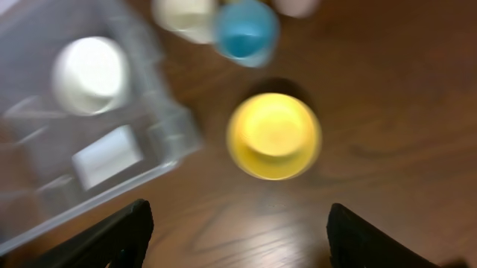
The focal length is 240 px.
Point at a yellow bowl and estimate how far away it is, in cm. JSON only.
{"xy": [273, 135], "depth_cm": 37.2}
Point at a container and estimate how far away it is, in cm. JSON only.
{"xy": [62, 133], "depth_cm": 45.4}
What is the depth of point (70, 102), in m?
0.374
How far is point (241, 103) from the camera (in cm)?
38.4
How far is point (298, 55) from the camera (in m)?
0.365
